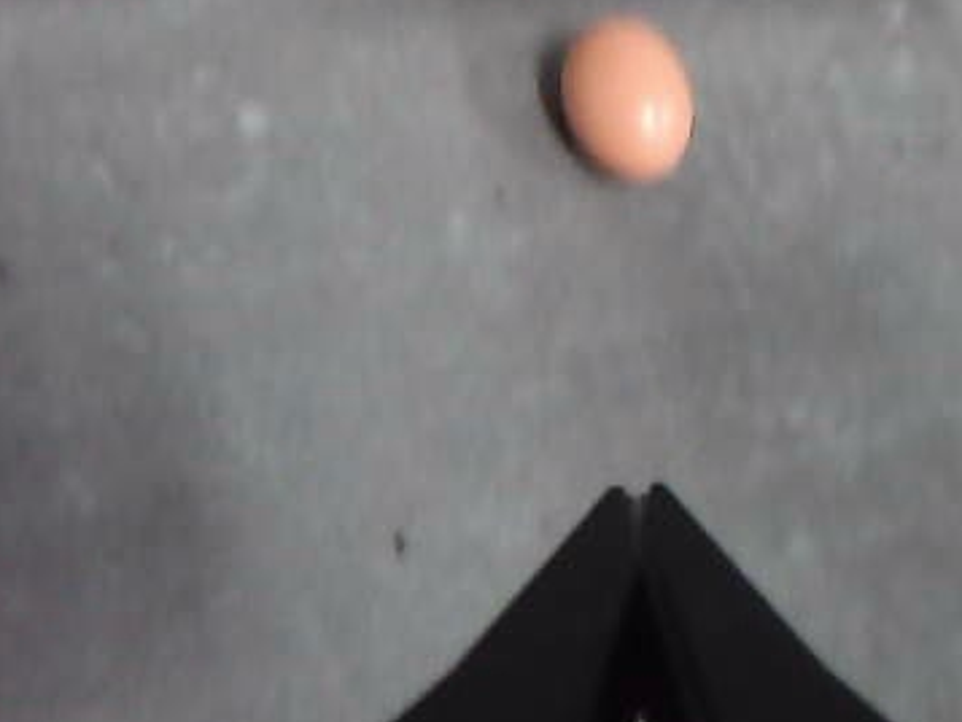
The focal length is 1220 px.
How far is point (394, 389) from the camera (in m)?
0.35
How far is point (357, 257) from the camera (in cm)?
36.4
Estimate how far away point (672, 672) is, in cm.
8.8
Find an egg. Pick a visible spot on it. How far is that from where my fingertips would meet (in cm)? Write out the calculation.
Where the fingertips would meet: at (650, 519), depth ≈ 12.3 cm
Egg: at (623, 74), depth ≈ 41.0 cm
Forward = object depth - fingertip depth = 41.0 - 12.3 = 28.7 cm
Right of the fingertips ≈ -0.7 cm
Down from the fingertips ≈ -8.1 cm
Straight-line distance = sqrt(forward^2 + right^2 + down^2) = sqrt(28.7^2 + (-0.7)^2 + (-8.1)^2) = 29.8 cm
